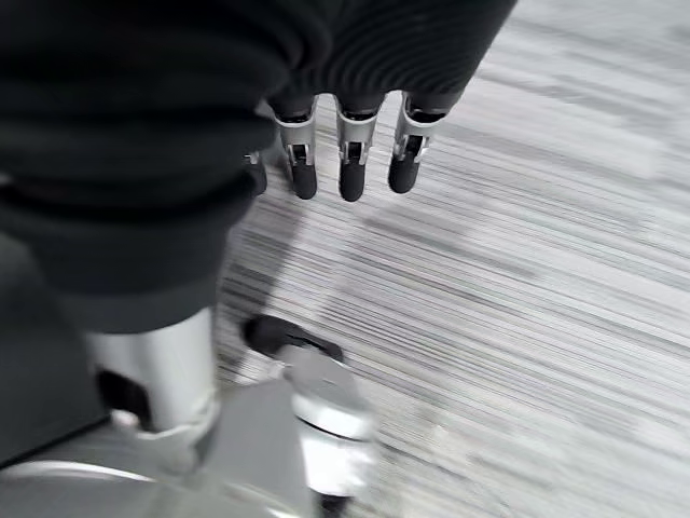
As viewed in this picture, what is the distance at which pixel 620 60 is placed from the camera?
23.60 inches

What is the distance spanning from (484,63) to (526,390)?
0.579 m

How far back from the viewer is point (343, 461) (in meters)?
0.267

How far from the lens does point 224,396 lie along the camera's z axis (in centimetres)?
20.4

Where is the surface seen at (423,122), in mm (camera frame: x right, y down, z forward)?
(38, -60, 134)

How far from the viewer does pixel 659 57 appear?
1.944 ft

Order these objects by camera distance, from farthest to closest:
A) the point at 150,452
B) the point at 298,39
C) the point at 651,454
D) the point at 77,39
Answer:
the point at 651,454, the point at 150,452, the point at 298,39, the point at 77,39

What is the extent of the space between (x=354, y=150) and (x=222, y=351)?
52.5cm

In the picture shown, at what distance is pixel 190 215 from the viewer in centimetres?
6.8

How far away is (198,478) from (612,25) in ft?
3.005

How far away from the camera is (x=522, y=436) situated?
1.747 ft

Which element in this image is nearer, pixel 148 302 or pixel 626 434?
pixel 148 302

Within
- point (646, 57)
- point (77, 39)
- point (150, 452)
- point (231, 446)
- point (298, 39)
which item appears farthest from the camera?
point (646, 57)

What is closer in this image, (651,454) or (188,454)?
(188,454)

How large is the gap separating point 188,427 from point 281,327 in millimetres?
504

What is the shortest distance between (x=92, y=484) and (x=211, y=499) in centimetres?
4.7

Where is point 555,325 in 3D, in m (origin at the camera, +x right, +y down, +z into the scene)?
(0.368, 0.082, 0.550)

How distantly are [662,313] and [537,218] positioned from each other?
239mm

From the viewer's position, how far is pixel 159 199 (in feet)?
0.204

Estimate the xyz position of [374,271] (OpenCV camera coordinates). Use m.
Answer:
(0.083, -0.006, 0.603)

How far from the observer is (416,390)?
0.561m

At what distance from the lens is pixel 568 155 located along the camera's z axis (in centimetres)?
59.1

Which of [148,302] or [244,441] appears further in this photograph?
[244,441]
